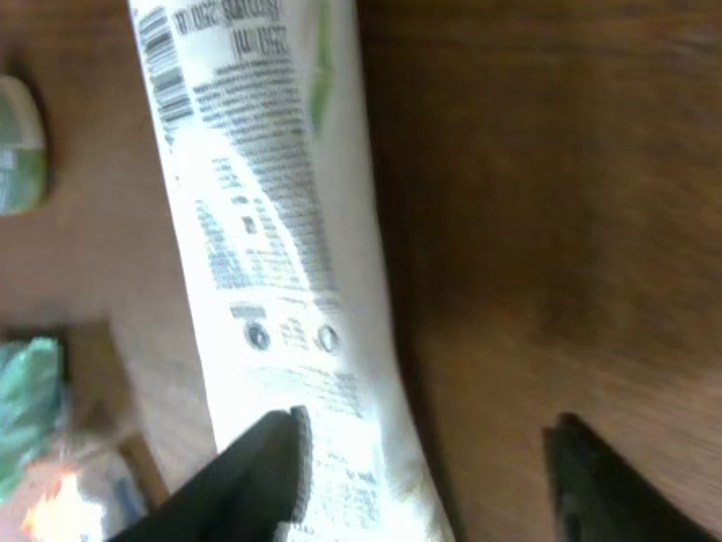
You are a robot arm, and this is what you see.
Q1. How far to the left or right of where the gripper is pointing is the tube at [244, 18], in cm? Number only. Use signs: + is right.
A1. -3.5

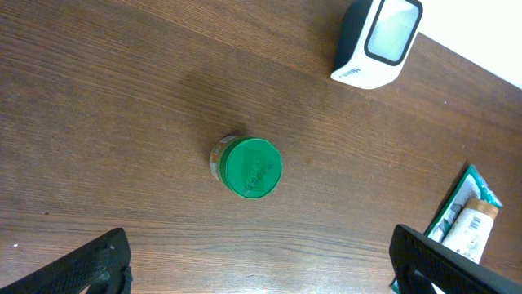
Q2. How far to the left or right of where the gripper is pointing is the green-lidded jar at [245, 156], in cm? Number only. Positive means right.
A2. -1.7

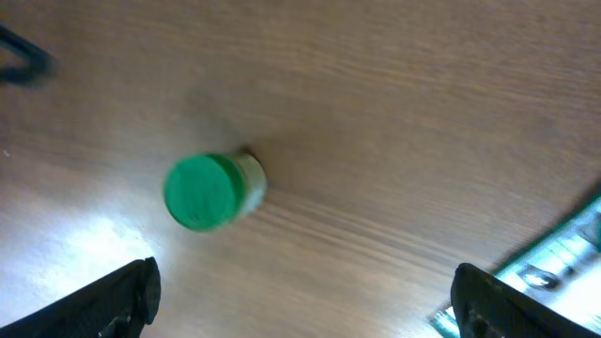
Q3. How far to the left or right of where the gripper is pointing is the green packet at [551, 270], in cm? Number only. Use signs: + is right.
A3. +22.1

